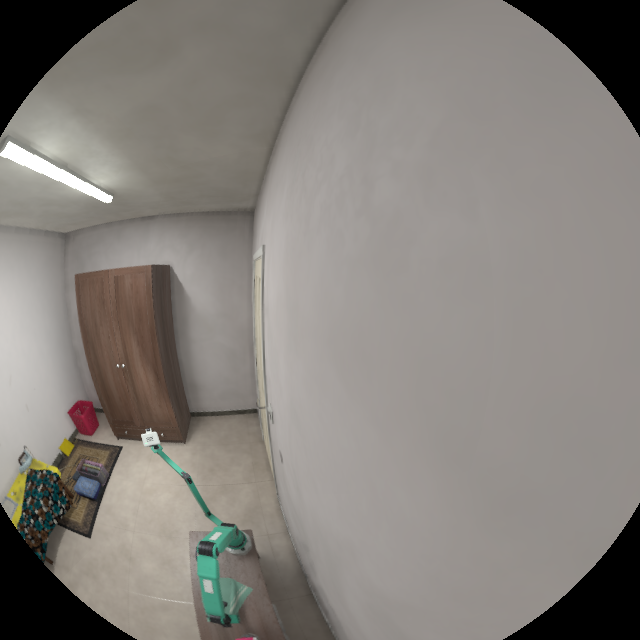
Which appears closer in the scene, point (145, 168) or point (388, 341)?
point (388, 341)

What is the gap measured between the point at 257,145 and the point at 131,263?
83.76 inches

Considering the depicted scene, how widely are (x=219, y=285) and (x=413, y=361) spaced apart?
8.271ft

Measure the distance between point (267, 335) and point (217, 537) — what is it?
97.1cm

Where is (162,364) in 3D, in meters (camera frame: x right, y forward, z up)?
(-1.532, 1.756, -0.433)

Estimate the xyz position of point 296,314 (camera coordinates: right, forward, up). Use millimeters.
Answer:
(-50, 474, 12)

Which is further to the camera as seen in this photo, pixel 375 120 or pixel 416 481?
pixel 375 120

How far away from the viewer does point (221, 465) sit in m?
1.81

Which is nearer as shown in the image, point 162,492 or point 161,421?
point 162,492

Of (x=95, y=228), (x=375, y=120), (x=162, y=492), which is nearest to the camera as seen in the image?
(x=375, y=120)

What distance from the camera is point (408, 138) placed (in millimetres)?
126

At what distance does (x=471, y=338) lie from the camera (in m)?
0.10

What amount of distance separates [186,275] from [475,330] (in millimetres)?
2650

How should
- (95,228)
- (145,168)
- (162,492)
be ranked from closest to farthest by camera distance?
(145,168)
(162,492)
(95,228)

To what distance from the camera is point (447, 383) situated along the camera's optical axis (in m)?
0.12

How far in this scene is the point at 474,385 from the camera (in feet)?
0.33

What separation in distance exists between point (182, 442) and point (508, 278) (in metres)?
2.96

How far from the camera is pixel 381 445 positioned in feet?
0.61

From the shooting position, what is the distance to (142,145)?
599mm

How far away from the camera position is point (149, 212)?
1.70 m

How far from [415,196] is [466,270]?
7.0 cm

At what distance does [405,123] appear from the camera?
0.406 ft

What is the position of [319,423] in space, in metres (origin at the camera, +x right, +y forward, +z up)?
(-0.001, 0.359, -0.180)
